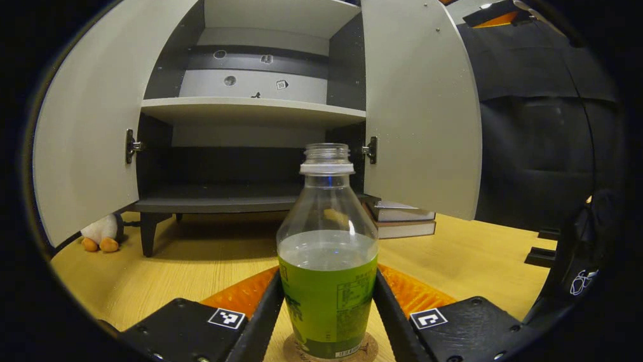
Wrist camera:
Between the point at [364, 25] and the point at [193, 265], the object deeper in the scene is the point at [364, 25].
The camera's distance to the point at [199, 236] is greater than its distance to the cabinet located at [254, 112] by 65 millimeters.
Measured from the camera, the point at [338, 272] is 94 millimeters away.
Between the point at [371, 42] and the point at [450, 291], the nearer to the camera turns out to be the point at [450, 291].
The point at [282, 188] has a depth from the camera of 483 millimeters.
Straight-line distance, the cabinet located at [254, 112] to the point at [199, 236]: 359 millimeters.
